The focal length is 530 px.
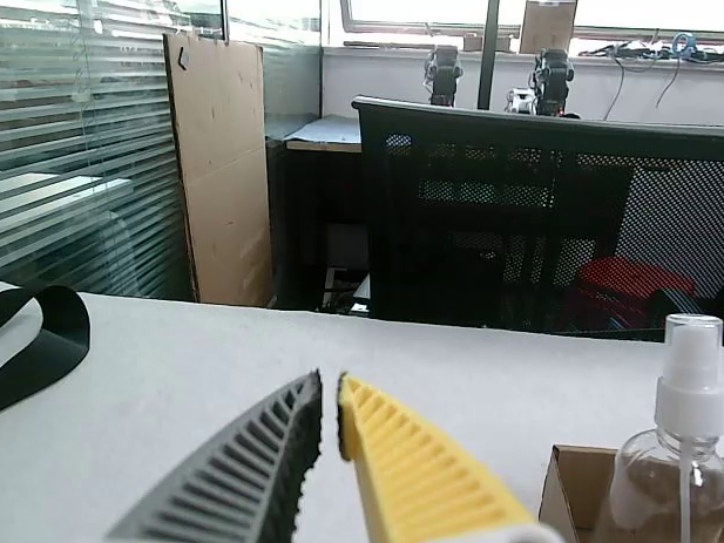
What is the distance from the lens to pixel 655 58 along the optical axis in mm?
1738

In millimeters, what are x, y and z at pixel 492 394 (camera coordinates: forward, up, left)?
(388, -89, -95)

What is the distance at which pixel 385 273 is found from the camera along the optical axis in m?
0.70

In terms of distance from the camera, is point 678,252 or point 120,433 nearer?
point 120,433

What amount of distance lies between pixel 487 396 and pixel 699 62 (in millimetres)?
1826

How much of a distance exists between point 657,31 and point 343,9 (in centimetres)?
104.8

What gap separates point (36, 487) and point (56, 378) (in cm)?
10.1

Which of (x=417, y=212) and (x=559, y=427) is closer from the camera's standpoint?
(x=559, y=427)

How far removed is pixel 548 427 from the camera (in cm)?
36.5

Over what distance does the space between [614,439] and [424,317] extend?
37.3 centimetres

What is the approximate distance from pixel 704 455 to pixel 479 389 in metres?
0.22

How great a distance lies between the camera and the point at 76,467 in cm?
30.4

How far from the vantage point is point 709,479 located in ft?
0.58

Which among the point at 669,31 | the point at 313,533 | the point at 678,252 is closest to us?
the point at 313,533

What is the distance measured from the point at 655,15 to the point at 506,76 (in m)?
0.56

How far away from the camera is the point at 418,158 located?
628mm

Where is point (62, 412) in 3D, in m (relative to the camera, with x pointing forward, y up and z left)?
(0.343, -0.091, 0.194)

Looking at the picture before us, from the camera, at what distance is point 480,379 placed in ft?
1.31

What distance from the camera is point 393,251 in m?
0.68

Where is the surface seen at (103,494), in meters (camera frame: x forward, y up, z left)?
(0.289, -0.122, 0.141)

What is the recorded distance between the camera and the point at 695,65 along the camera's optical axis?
171.7 centimetres

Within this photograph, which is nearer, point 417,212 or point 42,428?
point 42,428

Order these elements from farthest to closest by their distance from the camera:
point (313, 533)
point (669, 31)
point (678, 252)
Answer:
1. point (669, 31)
2. point (678, 252)
3. point (313, 533)
